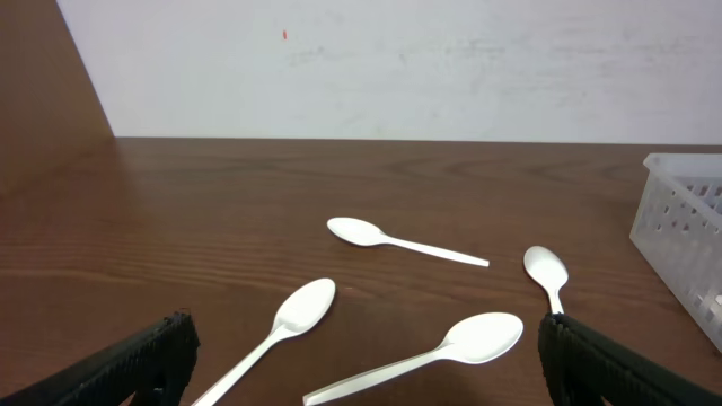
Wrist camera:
Prompt: If the image is split into two equal columns numbered 0 and 1 from the right, which holds the white basket at pixel 675,236, column 0 or column 1?
a) column 0
b) column 1
Response: a) column 0

Prompt: Should a person facing the camera turn right to look at the white basket at pixel 675,236?
a) no
b) yes
Response: a) no

